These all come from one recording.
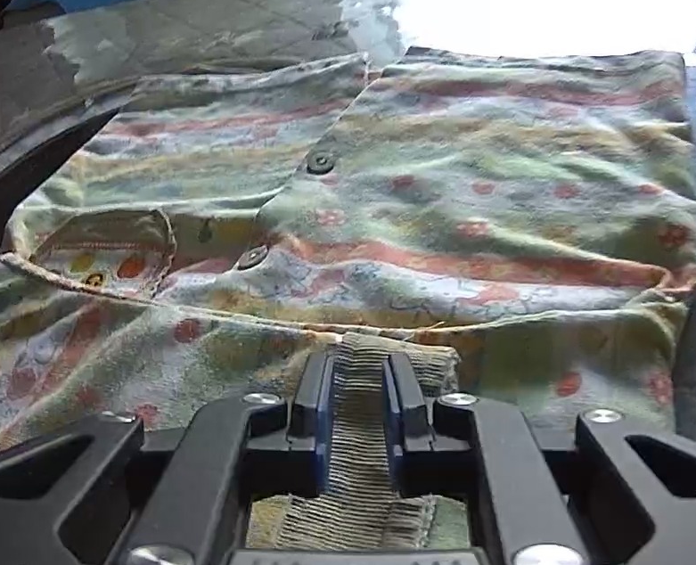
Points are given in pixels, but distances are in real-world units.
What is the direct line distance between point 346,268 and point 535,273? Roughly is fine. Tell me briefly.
The distance from point 346,268 to point 535,273 is 3 inches.
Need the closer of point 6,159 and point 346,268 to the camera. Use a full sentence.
Out of point 6,159 and point 346,268, closest to the camera is point 346,268.
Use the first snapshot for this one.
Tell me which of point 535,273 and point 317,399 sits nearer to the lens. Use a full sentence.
In the depth comparison of point 535,273 and point 317,399, the closer one is point 317,399.
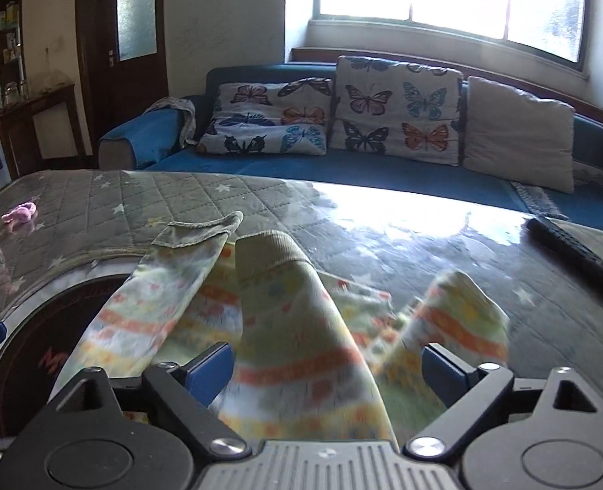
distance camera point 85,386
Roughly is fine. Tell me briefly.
Looking through the camera, point 85,386 is about 3 inches away.
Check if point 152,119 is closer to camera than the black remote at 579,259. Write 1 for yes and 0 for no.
0
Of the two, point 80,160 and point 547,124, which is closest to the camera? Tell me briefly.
Depth-wise, of point 80,160 and point 547,124, the nearer is point 547,124.
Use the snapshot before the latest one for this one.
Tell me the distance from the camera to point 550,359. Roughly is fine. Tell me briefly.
Point 550,359 is at a depth of 7 inches.
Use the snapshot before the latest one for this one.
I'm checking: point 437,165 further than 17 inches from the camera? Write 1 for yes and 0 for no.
0
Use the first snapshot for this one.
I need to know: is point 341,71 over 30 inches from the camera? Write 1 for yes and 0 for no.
0
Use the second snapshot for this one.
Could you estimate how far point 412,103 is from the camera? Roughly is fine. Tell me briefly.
The photo places point 412,103 at a depth of 55 inches.
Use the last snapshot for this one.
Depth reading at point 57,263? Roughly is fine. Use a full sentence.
The distance between the camera and point 57,263 comes out to 12 inches.
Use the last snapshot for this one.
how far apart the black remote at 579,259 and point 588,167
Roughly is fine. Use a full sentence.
The vector from the black remote at 579,259 to point 588,167 has a length of 62 inches.
